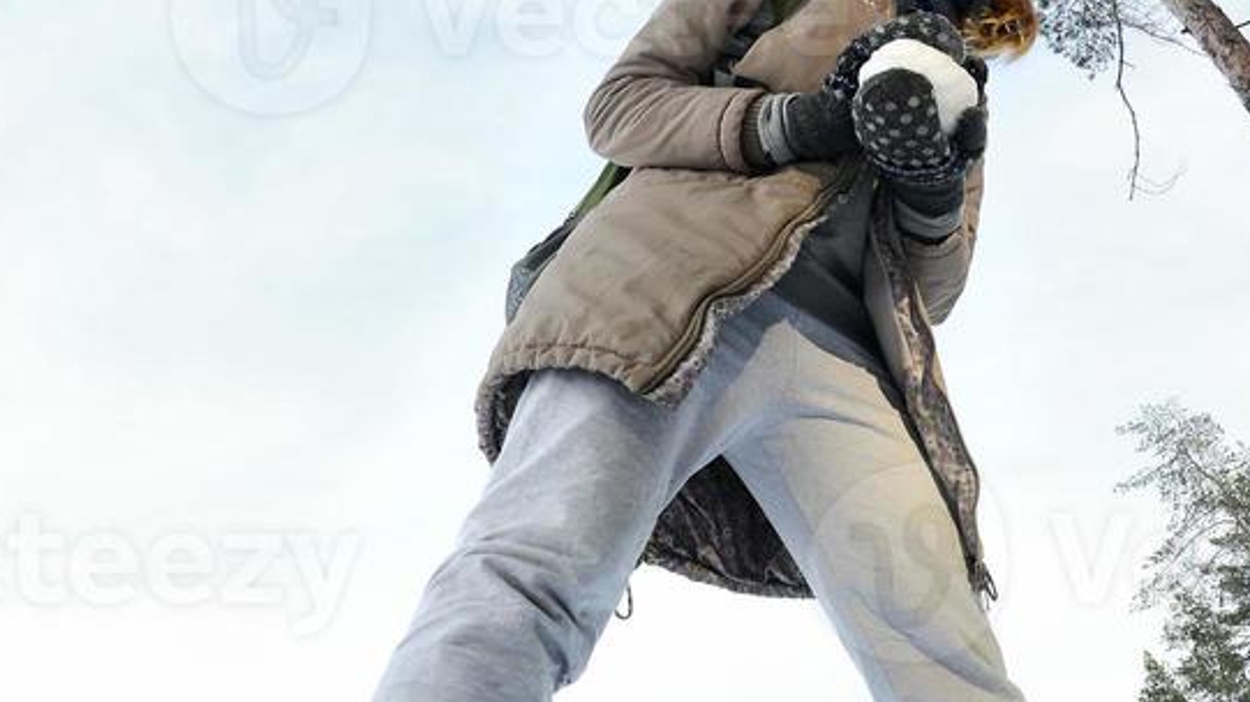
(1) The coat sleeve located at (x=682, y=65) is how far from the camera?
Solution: 2.03 m
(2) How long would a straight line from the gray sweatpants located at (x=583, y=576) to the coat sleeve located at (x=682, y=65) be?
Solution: 0.63 m
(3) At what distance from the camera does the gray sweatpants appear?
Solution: 1.74 m
